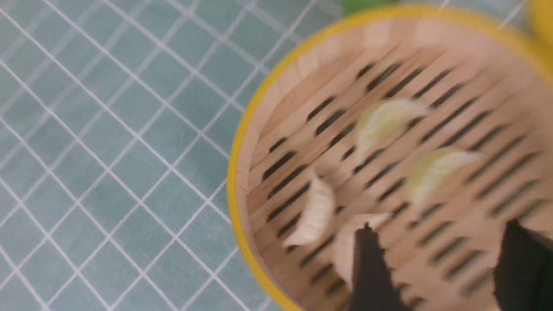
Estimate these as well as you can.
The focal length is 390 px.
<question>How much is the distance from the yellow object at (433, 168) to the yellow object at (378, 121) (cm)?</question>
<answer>4.6</answer>
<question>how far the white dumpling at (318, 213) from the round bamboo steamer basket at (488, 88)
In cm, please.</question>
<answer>13.8</answer>
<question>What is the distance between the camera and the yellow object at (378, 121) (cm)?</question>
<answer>26.1</answer>
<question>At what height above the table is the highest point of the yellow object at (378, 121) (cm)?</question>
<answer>4.9</answer>
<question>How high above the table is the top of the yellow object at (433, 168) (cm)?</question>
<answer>5.4</answer>
